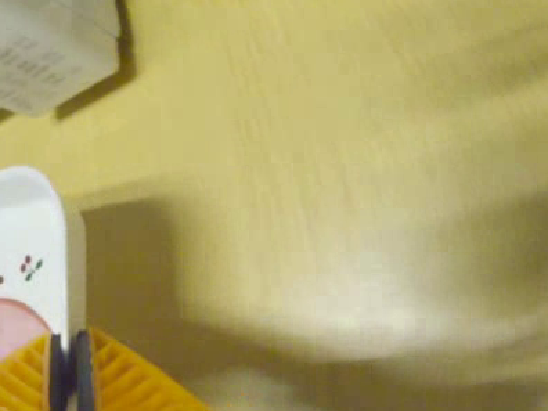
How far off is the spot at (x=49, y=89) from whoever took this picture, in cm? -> Roughly 22.5 centimeters.
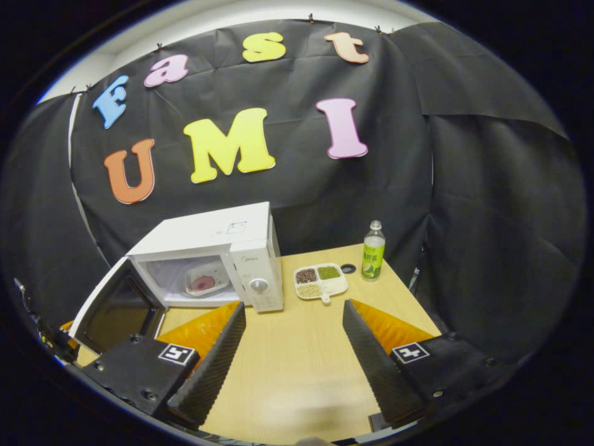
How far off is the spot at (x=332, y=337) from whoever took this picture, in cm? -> Roughly 38.9 centimeters.
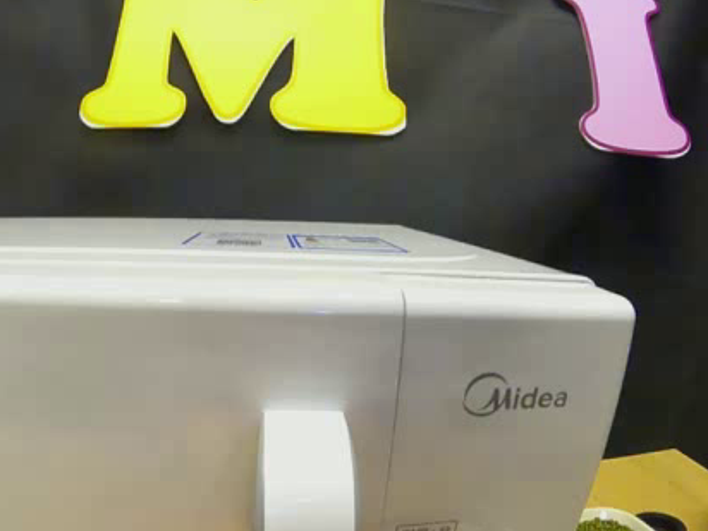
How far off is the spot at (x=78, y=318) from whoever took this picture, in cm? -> Roughly 11.1 centimeters.
